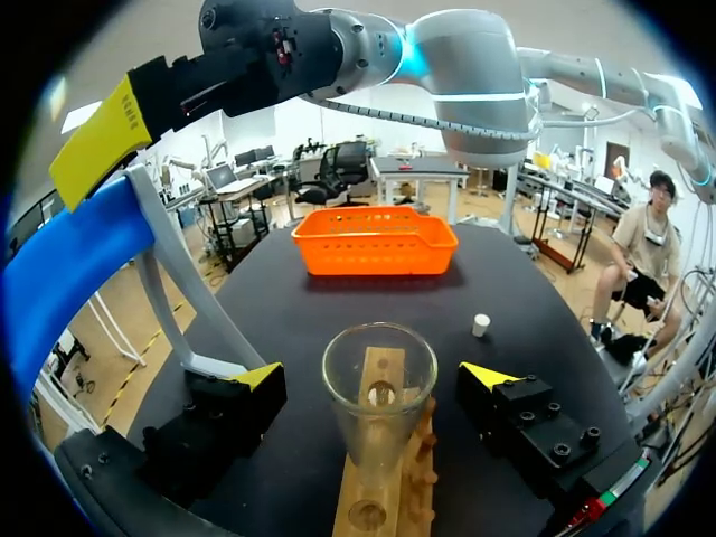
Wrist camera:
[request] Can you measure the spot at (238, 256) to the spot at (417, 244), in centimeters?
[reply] 220.9 centimeters.
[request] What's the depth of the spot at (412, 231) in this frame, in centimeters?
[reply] 51.9 centimeters.
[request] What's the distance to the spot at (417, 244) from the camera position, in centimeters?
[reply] 38.6 centimeters.
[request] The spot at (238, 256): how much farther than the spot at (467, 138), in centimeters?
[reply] 192.3 centimeters.
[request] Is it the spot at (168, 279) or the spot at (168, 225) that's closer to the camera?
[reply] The spot at (168, 225).
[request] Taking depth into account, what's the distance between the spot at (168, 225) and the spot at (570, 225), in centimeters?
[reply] 423.4 centimeters.
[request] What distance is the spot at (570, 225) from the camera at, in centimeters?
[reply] 266.2 centimeters.
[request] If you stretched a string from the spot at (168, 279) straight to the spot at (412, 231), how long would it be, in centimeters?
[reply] 285.5 centimeters.
